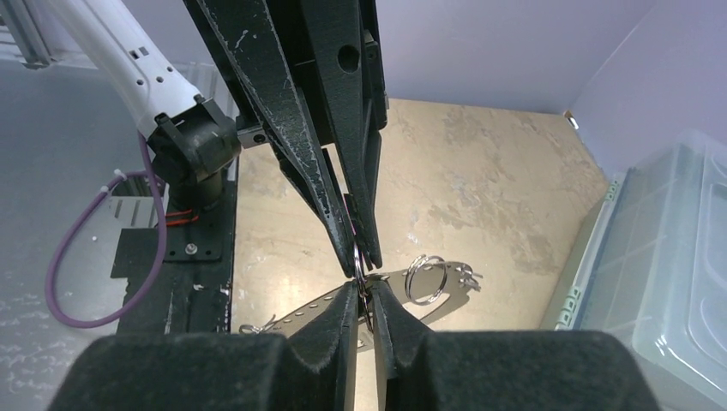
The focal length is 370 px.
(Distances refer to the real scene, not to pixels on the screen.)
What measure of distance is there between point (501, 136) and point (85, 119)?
2.346 feet

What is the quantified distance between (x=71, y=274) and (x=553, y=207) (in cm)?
71.3

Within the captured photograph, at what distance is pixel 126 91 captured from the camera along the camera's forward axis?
0.366 meters

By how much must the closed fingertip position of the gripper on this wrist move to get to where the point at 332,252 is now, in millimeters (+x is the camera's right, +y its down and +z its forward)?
(-50, 30, 357)

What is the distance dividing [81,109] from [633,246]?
75.2 cm

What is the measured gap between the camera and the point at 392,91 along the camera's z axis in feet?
2.483

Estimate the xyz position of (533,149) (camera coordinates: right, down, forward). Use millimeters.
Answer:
(332, -124, 755)

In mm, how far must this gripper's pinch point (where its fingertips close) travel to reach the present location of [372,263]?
6

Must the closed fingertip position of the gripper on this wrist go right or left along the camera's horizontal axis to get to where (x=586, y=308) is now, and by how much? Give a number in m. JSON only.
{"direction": "right", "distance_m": 0.235}

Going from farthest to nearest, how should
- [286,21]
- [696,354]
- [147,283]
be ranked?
[147,283] > [696,354] > [286,21]

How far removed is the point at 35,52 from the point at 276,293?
53.4 cm

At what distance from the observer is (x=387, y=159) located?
0.638 m

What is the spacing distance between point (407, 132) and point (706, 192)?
1.428 ft

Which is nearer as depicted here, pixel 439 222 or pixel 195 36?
pixel 439 222

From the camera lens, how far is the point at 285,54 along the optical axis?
13.0 centimetres

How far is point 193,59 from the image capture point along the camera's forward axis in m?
0.664

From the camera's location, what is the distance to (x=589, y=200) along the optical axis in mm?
702

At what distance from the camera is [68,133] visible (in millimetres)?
510

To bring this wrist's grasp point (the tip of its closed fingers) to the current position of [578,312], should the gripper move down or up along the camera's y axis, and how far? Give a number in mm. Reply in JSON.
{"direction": "down", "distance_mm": 85}

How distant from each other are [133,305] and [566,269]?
561mm

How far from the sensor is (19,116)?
508 mm

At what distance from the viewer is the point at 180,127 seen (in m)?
0.379

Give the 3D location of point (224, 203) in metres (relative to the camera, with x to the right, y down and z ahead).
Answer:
(-0.198, -0.010, 0.502)

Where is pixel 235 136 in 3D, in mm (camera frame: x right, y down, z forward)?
(-152, -83, 418)

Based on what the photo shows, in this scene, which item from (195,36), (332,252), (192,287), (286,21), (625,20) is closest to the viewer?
(286,21)

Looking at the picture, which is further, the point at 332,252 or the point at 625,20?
the point at 625,20

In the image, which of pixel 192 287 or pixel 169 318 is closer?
pixel 169 318
